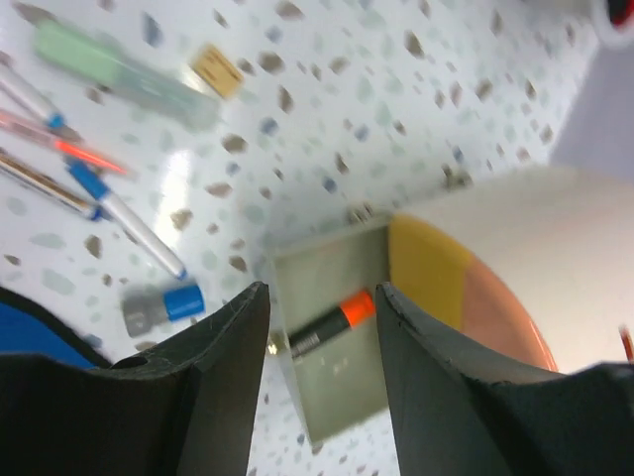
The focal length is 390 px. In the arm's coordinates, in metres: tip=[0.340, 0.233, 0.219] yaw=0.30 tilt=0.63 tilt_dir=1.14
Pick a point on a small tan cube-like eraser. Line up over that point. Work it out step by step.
Small tan cube-like eraser: at (212, 66)
Where the gripper would land: (213, 171)
Gap right in the picture ≈ 0.006 m
Gap up in the picture ≈ 0.079 m
Picture right, in the arm's axes = (cos(yaw), sin(yaw)) = (cos(0.30), sin(0.30)) = (0.955, 0.296)
Picture up, in the arm's axes = (-sin(yaw), cos(yaw)) = (-0.296, 0.955)
Move = gap right * picture right + gap up * picture up = 0.006 * (0.955, 0.296) + 0.079 * (-0.296, 0.955) = (-0.018, 0.077) m
New position = tip + move = (0.340, 0.233) + (-0.018, 0.077) = (0.322, 0.310) m
Length of the move = sqrt((-0.018)^2 + 0.077^2) = 0.079 m
Lined up before the move (within 0.02 m)? 0.079 >= 0.02, so no
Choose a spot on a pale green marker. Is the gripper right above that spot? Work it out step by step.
Pale green marker: at (62, 45)
Where the gripper would land: (213, 171)
Gap right in the picture ≈ -0.086 m
Gap up in the picture ≈ 0.092 m
Picture right, in the arm's axes = (cos(yaw), sin(yaw)) = (cos(0.30), sin(0.30)) = (0.955, 0.296)
Picture up, in the arm's axes = (-sin(yaw), cos(yaw)) = (-0.296, 0.955)
Move = gap right * picture right + gap up * picture up = -0.086 * (0.955, 0.296) + 0.092 * (-0.296, 0.955) = (-0.109, 0.062) m
New position = tip + move = (0.340, 0.233) + (-0.109, 0.062) = (0.231, 0.295) m
Length of the move = sqrt((-0.109)^2 + 0.062^2) = 0.125 m
Lined up (within 0.02 m)? 0.125 >= 0.02, so no
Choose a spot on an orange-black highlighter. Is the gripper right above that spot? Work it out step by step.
Orange-black highlighter: at (358, 307)
Where the gripper would land: (213, 171)
Gap right in the picture ≈ 0.123 m
Gap up in the picture ≈ -0.149 m
Picture right, in the arm's axes = (cos(yaw), sin(yaw)) = (cos(0.30), sin(0.30)) = (0.955, 0.296)
Picture up, in the arm's axes = (-sin(yaw), cos(yaw)) = (-0.296, 0.955)
Move = gap right * picture right + gap up * picture up = 0.123 * (0.955, 0.296) + (-0.149) * (-0.296, 0.955) = (0.162, -0.106) m
New position = tip + move = (0.340, 0.233) + (0.162, -0.106) = (0.502, 0.127) m
Length of the move = sqrt(0.162^2 + (-0.106)^2) = 0.194 m
Lined up (within 0.02 m)? 0.194 >= 0.02, so no
